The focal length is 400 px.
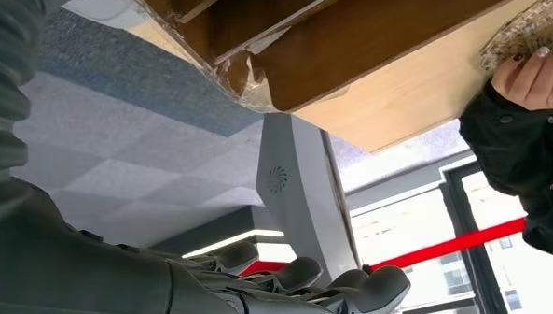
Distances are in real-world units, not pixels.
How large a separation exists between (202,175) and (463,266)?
2308mm

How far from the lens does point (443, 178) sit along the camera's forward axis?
3.428 meters

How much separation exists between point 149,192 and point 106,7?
101.59 inches

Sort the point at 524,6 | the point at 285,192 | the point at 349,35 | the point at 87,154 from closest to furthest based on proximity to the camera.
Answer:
the point at 349,35
the point at 524,6
the point at 285,192
the point at 87,154

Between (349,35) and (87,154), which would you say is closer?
(349,35)

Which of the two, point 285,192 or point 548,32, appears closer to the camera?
point 548,32

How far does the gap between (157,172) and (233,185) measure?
0.619 metres

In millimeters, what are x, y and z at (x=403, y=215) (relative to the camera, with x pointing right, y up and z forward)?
(1202, -553, 3715)

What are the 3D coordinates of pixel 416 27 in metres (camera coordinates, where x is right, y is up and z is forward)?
(0.058, 0.053, 0.164)

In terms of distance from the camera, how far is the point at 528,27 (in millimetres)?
408

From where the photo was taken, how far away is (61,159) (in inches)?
82.16

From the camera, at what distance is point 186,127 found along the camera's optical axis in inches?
79.52

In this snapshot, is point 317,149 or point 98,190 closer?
point 317,149

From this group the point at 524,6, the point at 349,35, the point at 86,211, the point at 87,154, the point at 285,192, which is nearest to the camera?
the point at 349,35

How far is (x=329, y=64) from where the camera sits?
0.611 ft

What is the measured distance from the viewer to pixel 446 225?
346.9 centimetres

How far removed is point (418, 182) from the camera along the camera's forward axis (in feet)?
11.457

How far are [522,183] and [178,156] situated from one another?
1.910 metres

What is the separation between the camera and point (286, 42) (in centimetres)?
20.5

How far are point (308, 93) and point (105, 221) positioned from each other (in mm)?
3206

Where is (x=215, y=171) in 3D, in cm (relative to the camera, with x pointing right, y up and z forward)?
(-38.2, -9.5, 258.5)

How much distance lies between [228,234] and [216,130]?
1.590m

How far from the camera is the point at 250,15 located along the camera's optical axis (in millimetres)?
178
